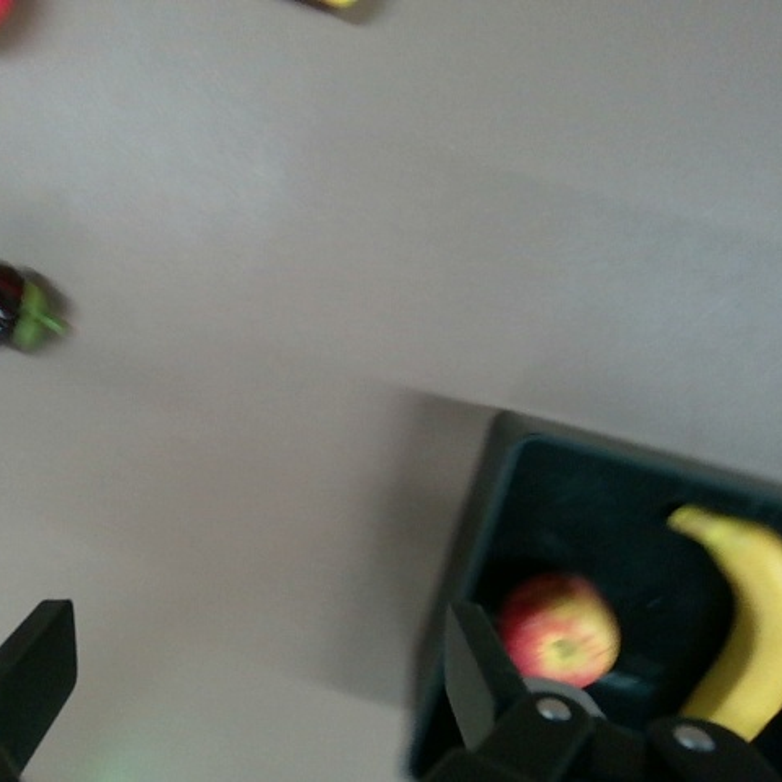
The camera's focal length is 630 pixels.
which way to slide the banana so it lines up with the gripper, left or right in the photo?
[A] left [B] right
A
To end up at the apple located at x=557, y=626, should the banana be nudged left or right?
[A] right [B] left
B
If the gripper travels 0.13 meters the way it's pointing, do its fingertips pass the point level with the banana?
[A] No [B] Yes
A
